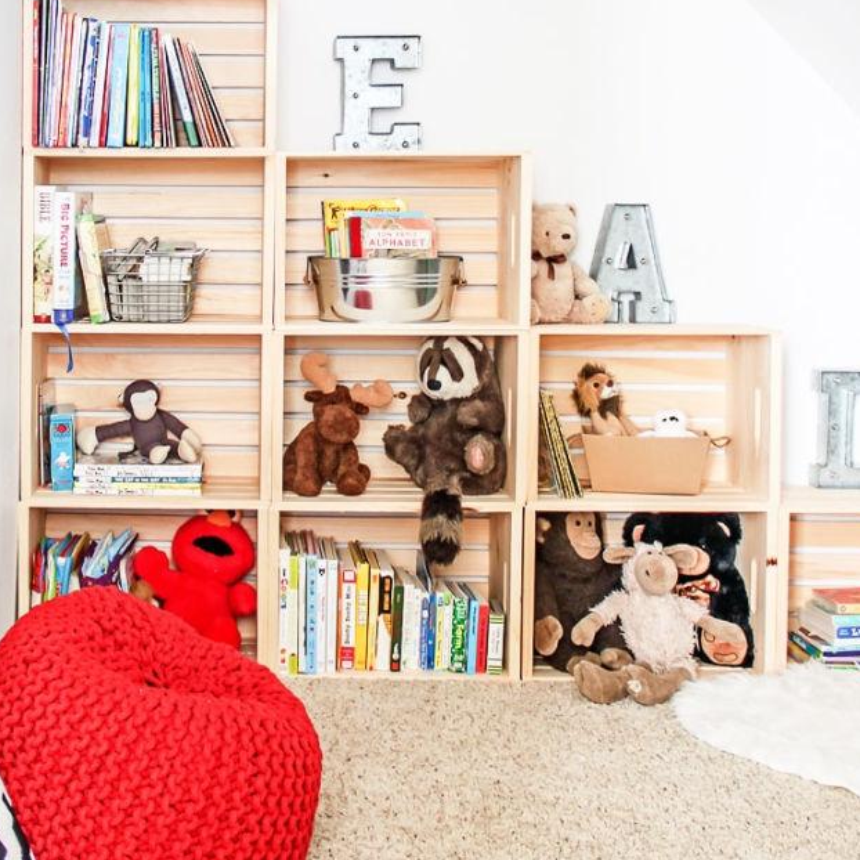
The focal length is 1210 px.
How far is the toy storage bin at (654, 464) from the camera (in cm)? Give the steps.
Edges: (585, 464), (709, 465)
Actual span ~ 25.1 cm
Span in the image = sqrt((709 - 585)**2 + (465 - 464)**2) = 124 px
Distance = focal length * actual span / span in the image = 1210 * 25.1 / 124 = 244.9 cm
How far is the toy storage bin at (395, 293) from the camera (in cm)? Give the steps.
Edges: (306, 283), (466, 283)
Actual span ~ 31.7 cm
Span in the image = 466 - 306 = 160 px
Distance = focal length * actual span / span in the image = 1210 * 31.7 / 160 = 239.7 cm
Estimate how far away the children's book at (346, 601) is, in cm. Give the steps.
Edges: (348, 547), (345, 671)
Actual span ~ 24.8 cm
Span in the image = sqrt((348 - 345)**2 + (671 - 547)**2) = 124 px
Distance = focal length * actual span / span in the image = 1210 * 24.8 / 124 = 242.0 cm
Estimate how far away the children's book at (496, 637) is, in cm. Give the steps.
Edges: (497, 602), (494, 674)
Actual span ~ 14.7 cm
Span in the image = sqrt((497 - 494)**2 + (674 - 602)**2) = 72 px
Distance = focal length * actual span / span in the image = 1210 * 14.7 / 72 = 247.0 cm
